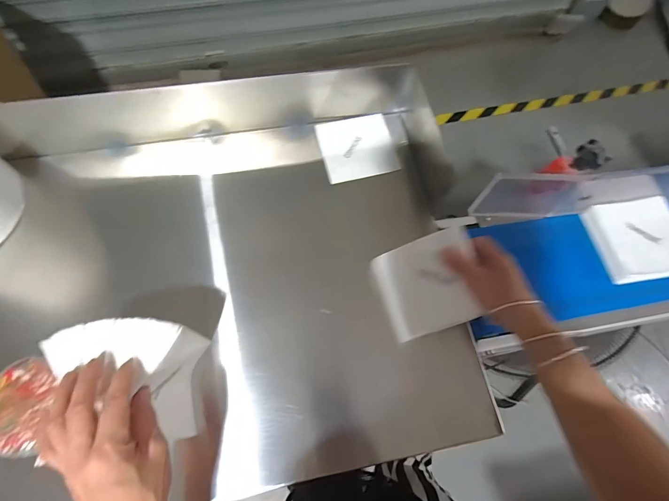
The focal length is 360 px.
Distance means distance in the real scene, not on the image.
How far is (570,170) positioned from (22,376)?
70.9 cm

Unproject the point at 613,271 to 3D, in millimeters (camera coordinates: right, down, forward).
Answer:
(409, 31, 524)

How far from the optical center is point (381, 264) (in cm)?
49.4

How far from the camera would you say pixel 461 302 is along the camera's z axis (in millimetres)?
447

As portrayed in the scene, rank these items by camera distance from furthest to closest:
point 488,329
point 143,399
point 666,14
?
point 666,14 > point 488,329 > point 143,399

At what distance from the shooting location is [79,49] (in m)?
1.577

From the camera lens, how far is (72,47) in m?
1.554

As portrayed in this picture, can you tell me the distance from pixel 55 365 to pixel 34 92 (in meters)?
1.132

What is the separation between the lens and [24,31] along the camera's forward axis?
4.697 ft

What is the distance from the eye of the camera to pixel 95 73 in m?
1.658

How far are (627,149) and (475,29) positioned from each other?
1.066 metres

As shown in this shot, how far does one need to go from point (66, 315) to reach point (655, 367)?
182.9 cm

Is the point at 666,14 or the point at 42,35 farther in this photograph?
the point at 666,14

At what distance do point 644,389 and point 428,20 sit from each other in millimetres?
2055

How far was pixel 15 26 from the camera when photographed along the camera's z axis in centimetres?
140.8

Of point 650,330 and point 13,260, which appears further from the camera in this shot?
point 650,330

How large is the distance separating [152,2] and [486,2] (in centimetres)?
169.2

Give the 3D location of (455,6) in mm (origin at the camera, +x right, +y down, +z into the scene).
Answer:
(668, -1353, 1985)

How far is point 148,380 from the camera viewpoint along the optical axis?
332 mm

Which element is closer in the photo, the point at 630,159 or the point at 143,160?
the point at 143,160

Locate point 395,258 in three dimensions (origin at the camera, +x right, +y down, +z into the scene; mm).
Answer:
(84, 11, 489)

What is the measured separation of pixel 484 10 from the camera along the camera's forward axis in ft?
6.437

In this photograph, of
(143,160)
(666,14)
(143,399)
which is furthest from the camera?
(666,14)
